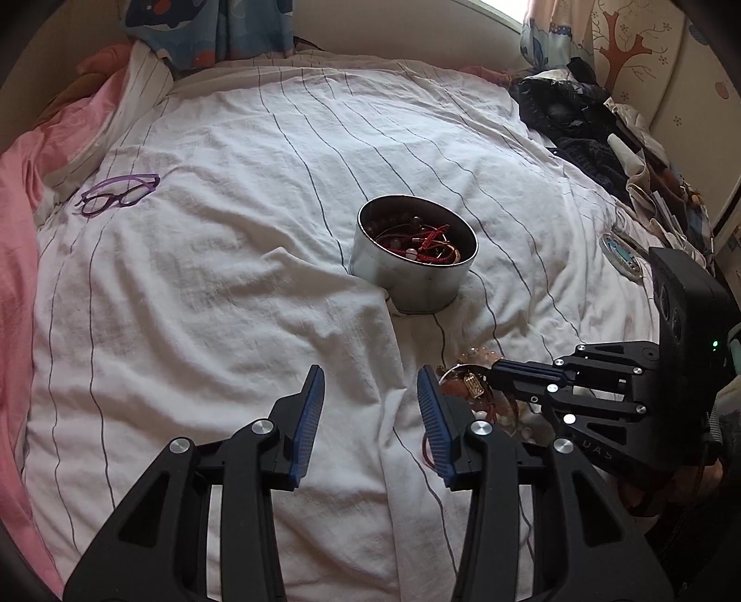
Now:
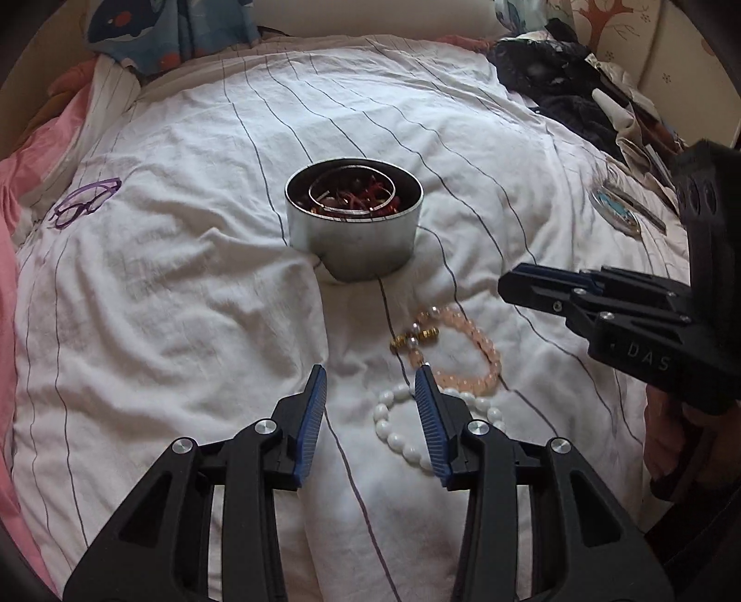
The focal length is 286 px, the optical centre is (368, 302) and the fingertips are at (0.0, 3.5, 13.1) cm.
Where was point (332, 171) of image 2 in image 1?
[396, 209]
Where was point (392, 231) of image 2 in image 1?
[452, 273]
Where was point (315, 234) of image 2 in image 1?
[387, 269]
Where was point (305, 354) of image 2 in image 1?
[380, 379]
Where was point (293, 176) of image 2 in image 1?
[361, 209]
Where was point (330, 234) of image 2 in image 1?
[404, 272]
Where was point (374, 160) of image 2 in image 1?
[429, 201]
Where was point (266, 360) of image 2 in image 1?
[343, 383]
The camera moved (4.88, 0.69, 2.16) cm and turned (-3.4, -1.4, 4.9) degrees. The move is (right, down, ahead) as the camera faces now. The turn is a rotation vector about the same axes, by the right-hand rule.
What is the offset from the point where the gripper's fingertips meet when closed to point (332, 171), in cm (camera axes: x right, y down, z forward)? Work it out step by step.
Match in image 1: (396, 209)
Lens distortion: small
Without the rotation = (396, 209) rotated by (3.4, 1.4, -4.9) degrees = (395, 187)
Shift in x = 395 − 332 = 63 px
Pixels from centre = 395 − 368 = 27 px
Depth = (focal length × move right − pixels from centre × move ahead) / shift = (286 × 4.88 − 27 × 2.16) / 63 = (1395.68 − 58.32) / 63 = 1337.36 / 63 = 21.2 cm
Right of the camera ≈ -2.9 cm
Down from the camera ≈ -10.5 cm
Offset = (right, down, depth) − fingertips = (-2.9, -10.5, 21.2) − (0.0, 3.5, 13.1) = (-2.9, -14.0, 8.1) cm
Between the fingers? no
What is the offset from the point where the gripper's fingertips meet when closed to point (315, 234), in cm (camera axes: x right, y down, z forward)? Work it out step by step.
Match in image 1: (387, 269)
Lens distortion: small
Without the rotation = (387, 269) rotated by (3.4, 1.4, -4.9) degrees = (391, 250)
Shift in x = 391 − 315 = 76 px
Pixels from centre = 391 − 368 = 23 px
Depth = (focal length × move right − pixels from centre × move ahead) / shift = (286 × 4.88 − 23 × 2.16) / 76 = (1395.68 − 49.68) / 76 = 1346 / 76 = 17.7 cm
Right of the camera = (x − centre x) × depth / focal length = (315 − 368) × 17.7 / 286 = -3.3 cm
Down from the camera = (y − centre y) × depth / focal length = (234 − 302) × 17.7 / 286 = -4.2 cm
Offset = (right, down, depth) − fingertips = (-3.3, -4.2, 17.7) − (0.0, 3.5, 13.1) = (-3.3, -7.7, 4.6) cm
Between the fingers? no
